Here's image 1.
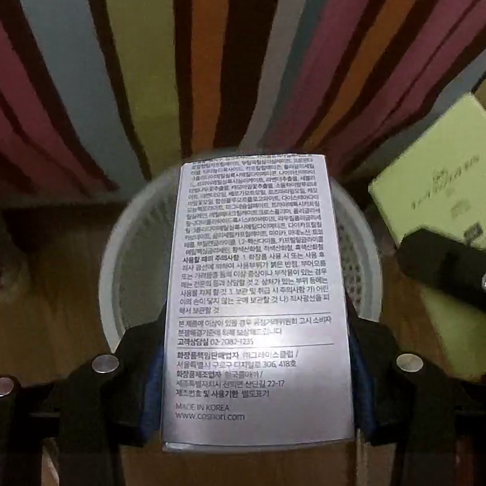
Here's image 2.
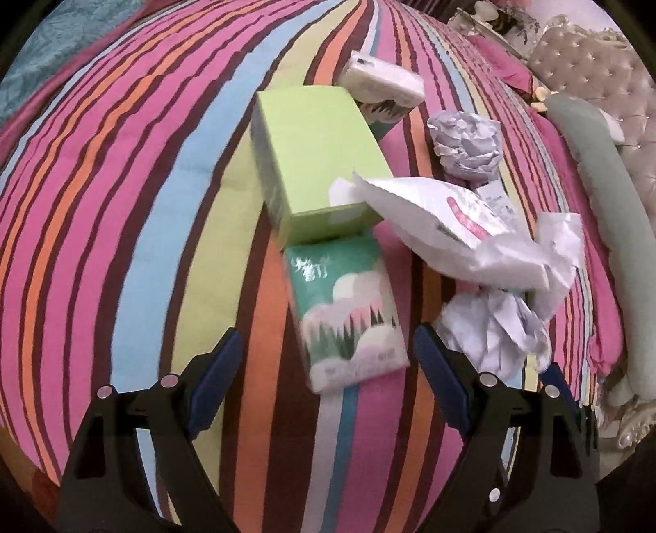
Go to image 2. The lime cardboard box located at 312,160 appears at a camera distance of 10.3 cm.
